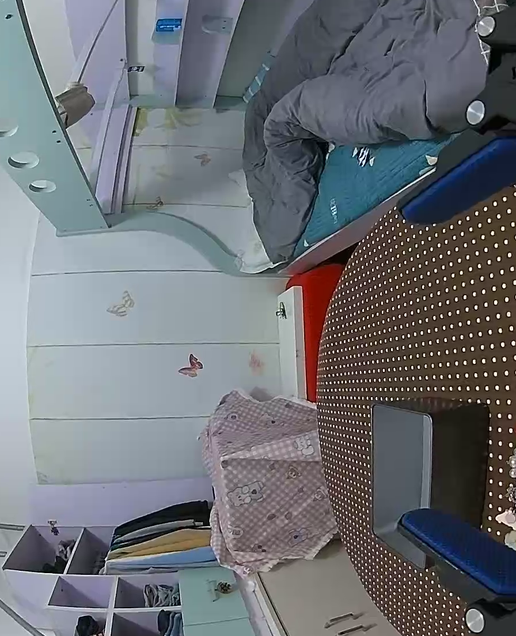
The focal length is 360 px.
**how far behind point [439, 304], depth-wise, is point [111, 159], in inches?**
Around 59.0 inches, I think.

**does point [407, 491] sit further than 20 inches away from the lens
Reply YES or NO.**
NO

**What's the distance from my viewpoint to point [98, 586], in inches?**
About 42.6 inches from the camera.

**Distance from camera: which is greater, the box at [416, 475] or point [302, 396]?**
Point [302, 396] is the farther one.

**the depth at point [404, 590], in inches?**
The camera is 12.8 inches from point [404, 590].

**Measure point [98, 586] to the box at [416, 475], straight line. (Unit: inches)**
Close to 58.8 inches.

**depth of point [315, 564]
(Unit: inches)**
Looks like 42.0 inches.

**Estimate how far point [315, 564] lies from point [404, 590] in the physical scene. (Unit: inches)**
Somewhere around 36.5 inches.

